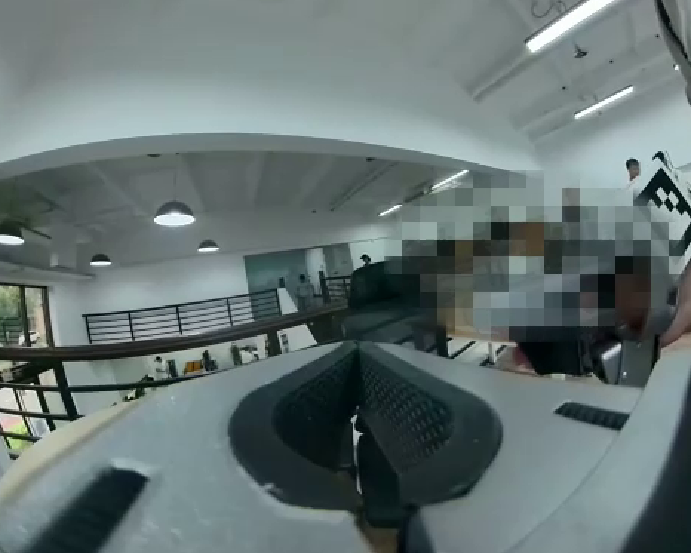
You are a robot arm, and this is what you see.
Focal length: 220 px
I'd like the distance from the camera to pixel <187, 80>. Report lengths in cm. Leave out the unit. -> 101.2
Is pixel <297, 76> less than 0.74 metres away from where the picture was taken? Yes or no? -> No
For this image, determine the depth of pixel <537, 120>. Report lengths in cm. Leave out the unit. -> 313.2
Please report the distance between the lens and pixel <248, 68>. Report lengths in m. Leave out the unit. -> 1.194
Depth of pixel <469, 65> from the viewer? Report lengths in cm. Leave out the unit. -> 213.3
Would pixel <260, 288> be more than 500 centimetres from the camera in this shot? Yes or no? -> Yes
